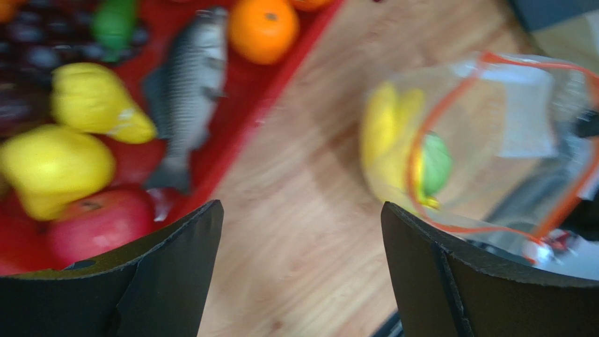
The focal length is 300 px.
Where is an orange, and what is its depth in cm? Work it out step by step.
Pixel: (263, 19)
Edges: (228, 32), (298, 32)
Size in pixels = 298 - 228 = 70 px
True size ≈ 7.5 cm
Depth = focal length · true size / size in pixels = 300 · 7.5 / 70 = 32.1 cm
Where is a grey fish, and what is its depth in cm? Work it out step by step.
Pixel: (196, 61)
Edges: (165, 94), (216, 103)
Size in pixels = √((216 - 165)² + (103 - 94)²) = 52 px
True size ≈ 5.2 cm
Depth = focal length · true size / size in pixels = 300 · 5.2 / 52 = 30.0 cm
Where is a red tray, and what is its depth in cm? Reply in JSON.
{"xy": [244, 78], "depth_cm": 36.6}
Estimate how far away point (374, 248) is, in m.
0.445
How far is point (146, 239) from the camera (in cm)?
9.5
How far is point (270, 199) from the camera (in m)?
0.387
